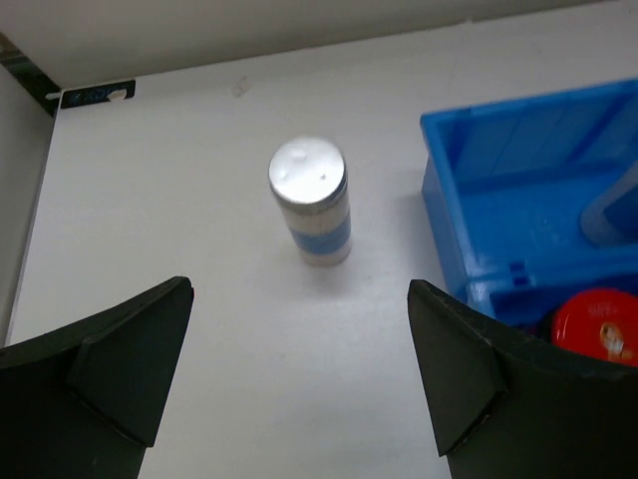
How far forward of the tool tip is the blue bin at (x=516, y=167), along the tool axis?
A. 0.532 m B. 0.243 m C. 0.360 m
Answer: B.
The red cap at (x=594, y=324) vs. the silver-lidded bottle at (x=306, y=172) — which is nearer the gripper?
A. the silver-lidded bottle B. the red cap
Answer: A.
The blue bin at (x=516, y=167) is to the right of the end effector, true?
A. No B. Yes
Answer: B.
